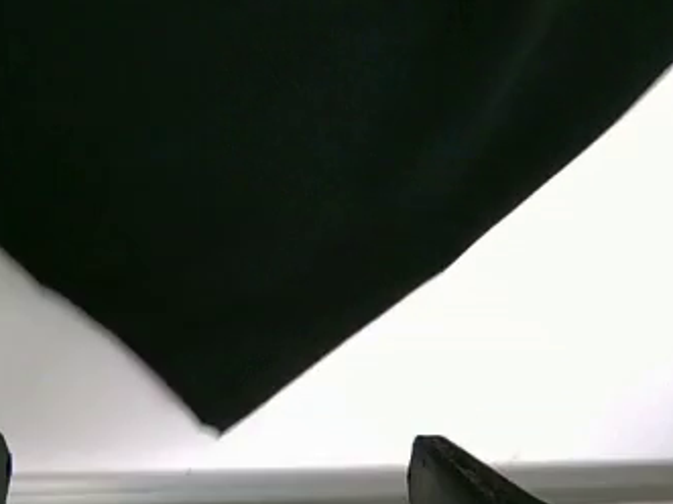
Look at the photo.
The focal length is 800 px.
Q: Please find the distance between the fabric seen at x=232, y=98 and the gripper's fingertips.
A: 0.101 m.
